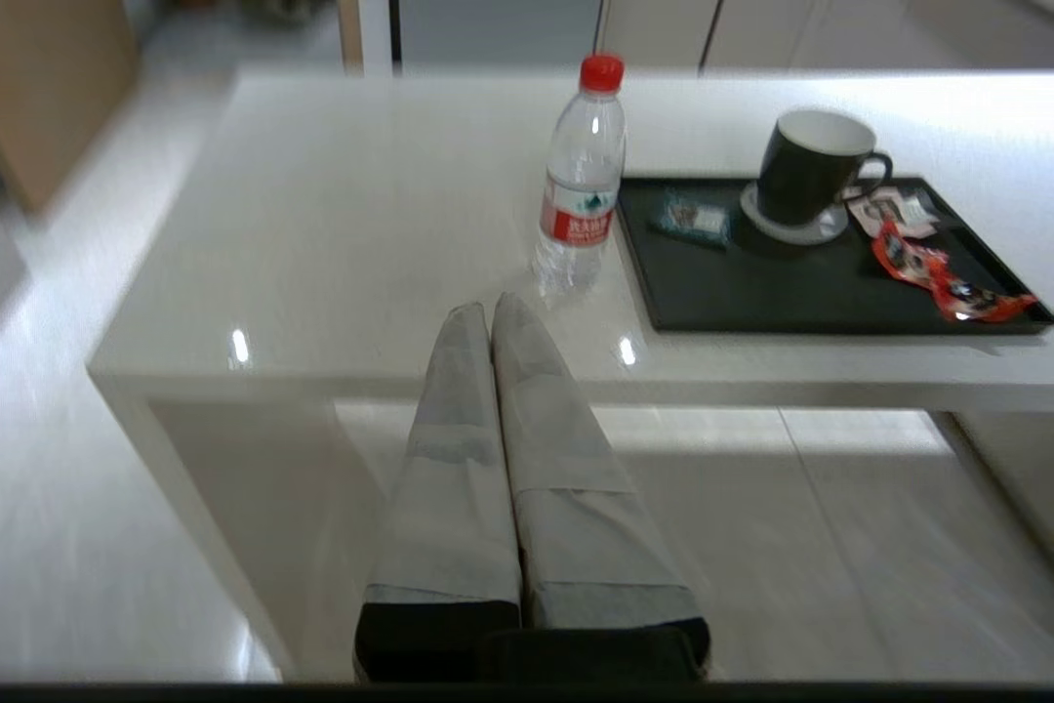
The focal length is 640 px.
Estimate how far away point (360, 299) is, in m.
0.604
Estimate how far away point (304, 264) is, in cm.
63.9
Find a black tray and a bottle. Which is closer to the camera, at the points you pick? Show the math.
Black tray: at (765, 286), depth ≈ 61.9 cm
Bottle: at (587, 140), depth ≈ 50.3 cm
Comparison: 50.3 < 61.9
Answer: bottle
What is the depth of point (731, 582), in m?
1.312
